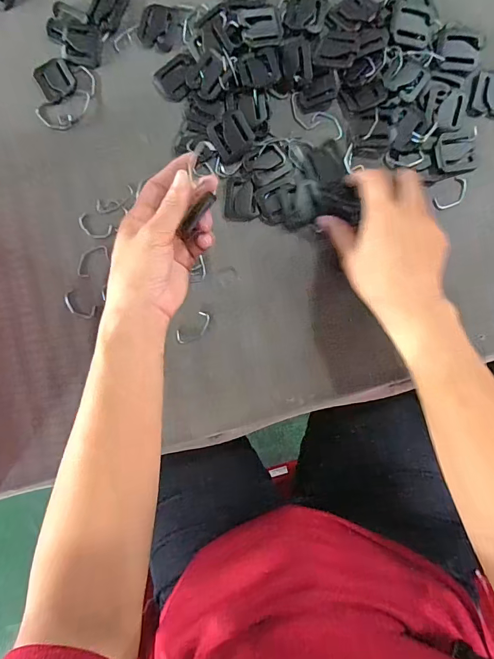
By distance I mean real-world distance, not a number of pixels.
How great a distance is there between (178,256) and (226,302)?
0.066 meters

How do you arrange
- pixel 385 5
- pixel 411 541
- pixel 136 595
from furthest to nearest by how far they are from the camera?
pixel 411 541
pixel 385 5
pixel 136 595

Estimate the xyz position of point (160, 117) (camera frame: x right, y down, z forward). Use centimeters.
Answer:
(-8.3, -20.2, 37.5)

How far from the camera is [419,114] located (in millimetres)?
349

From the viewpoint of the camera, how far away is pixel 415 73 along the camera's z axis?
35.1 centimetres

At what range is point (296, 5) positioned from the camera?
1.192 feet

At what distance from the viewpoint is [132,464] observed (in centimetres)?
27.5

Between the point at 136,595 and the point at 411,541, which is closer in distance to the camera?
the point at 136,595

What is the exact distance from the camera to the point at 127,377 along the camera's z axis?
27.9 centimetres

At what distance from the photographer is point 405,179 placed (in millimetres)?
316

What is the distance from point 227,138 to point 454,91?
0.206m

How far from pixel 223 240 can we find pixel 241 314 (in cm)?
7.0

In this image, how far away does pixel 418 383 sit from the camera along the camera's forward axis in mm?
294

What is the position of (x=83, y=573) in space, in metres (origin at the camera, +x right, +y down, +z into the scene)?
(-0.103, 0.153, 0.248)

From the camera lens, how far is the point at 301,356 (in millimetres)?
364

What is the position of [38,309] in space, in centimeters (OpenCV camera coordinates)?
(-20.1, -1.9, 37.9)

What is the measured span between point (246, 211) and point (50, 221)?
0.188 m

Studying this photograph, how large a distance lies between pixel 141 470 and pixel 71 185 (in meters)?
0.273

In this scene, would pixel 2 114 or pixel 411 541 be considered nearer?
pixel 2 114

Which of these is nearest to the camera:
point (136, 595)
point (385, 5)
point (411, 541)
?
point (136, 595)

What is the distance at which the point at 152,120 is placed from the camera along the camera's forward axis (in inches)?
14.80

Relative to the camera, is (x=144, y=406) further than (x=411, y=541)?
No

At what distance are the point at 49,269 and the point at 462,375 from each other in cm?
36.7
